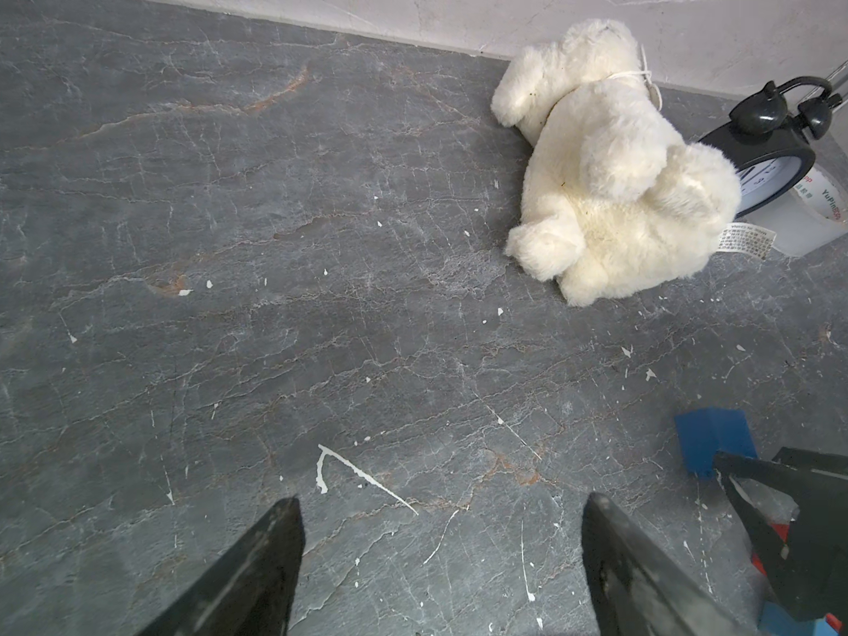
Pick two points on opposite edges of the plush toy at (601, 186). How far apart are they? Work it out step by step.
Actual size ≈ 22.2 cm
Edges: (509, 66), (671, 278)
Size in pixels = sqrt((671 - 509)^2 + (278 - 66)^2) = 267 px
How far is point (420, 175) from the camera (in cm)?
32.4
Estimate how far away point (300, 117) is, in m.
0.32
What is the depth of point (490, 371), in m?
0.27
